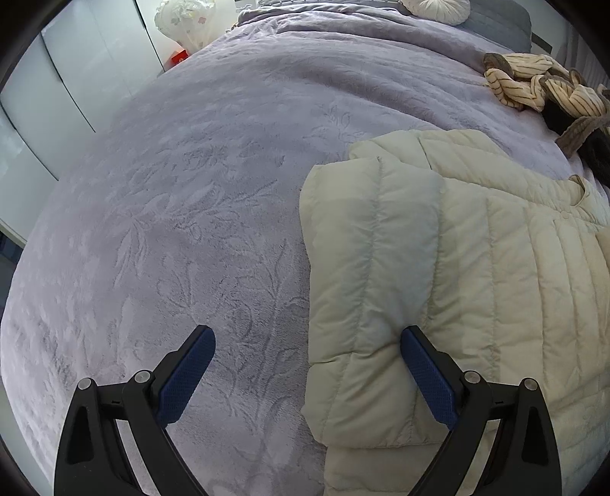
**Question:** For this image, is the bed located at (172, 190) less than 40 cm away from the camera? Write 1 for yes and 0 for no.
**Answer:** 1

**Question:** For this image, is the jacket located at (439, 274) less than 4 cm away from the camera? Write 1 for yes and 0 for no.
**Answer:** 0

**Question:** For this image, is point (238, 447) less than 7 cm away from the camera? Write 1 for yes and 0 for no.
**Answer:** 0

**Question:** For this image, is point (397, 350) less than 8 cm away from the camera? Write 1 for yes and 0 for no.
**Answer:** 0

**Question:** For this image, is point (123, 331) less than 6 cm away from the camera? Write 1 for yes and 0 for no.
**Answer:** 0

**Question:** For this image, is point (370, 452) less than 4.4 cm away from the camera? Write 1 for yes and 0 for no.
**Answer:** 0

